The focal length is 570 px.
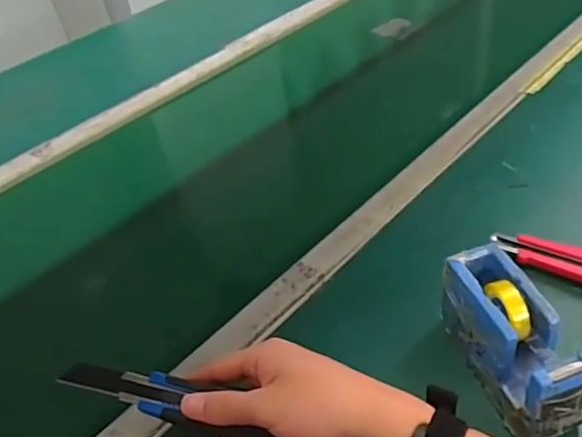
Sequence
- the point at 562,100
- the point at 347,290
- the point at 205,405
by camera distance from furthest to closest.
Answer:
the point at 562,100, the point at 347,290, the point at 205,405

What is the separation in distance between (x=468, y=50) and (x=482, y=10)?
0.11 meters

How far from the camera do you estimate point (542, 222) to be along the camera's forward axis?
0.57m

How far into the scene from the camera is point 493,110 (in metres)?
0.71

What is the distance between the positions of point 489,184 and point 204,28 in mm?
1667

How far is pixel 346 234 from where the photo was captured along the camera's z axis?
0.58m

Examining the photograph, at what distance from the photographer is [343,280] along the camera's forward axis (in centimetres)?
54.7

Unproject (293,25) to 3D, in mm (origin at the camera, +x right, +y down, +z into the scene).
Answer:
(6, -337, 1009)

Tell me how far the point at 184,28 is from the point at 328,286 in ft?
5.66

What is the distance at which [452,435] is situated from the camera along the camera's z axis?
33.3cm

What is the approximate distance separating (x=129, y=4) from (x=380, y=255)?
219.1cm

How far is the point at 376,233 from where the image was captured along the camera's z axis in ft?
1.91

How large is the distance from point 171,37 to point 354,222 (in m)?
1.67

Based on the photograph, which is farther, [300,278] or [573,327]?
[300,278]

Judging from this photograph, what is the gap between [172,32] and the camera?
2062 mm

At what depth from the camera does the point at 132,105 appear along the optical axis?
0.90 meters

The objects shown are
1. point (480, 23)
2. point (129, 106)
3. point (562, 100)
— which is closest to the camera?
point (562, 100)

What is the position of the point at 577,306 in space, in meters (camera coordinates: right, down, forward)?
(0.248, 0.076, 0.476)

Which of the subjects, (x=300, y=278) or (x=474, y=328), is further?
(x=300, y=278)

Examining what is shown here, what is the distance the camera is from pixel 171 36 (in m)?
2.06

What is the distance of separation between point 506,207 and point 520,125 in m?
0.15

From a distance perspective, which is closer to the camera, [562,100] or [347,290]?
[347,290]

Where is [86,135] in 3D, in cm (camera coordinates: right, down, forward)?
(-29.4, -12.0, 85.2)
